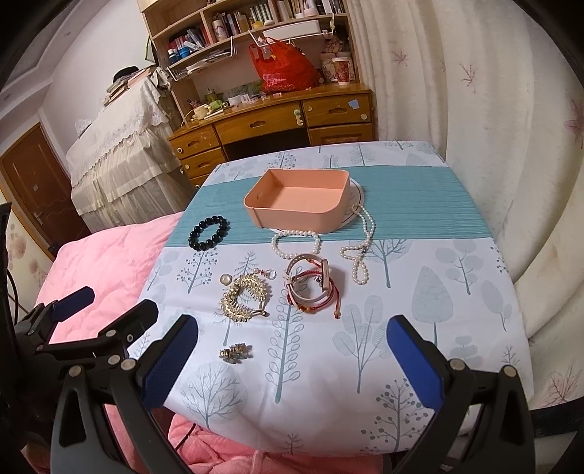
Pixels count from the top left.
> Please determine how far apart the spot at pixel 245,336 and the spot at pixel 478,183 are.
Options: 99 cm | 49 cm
49 cm
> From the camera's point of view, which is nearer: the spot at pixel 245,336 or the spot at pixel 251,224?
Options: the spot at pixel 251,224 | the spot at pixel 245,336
the spot at pixel 245,336
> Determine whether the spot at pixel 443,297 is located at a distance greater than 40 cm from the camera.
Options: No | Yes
No
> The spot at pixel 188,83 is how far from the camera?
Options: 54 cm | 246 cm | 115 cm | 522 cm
115 cm
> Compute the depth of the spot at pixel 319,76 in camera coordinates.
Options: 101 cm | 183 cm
101 cm
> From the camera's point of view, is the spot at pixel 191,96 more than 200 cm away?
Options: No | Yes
No
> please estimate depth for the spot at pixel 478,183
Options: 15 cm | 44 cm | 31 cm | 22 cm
31 cm
